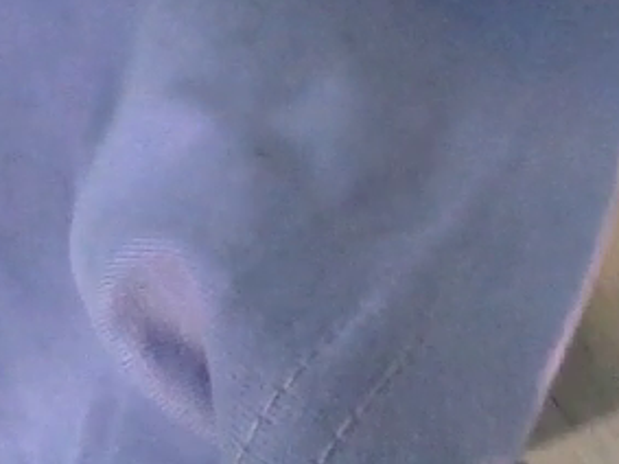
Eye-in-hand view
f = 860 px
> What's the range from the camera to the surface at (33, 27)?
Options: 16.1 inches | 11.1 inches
11.1 inches
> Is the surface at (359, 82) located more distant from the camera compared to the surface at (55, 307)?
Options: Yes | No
No
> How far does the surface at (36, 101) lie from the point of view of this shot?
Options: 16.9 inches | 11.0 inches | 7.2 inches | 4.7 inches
11.0 inches
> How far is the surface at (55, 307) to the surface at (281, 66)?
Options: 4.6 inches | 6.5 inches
4.6 inches
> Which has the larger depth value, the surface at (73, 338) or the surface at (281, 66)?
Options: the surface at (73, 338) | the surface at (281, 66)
the surface at (73, 338)
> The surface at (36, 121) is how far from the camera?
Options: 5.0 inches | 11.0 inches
11.0 inches
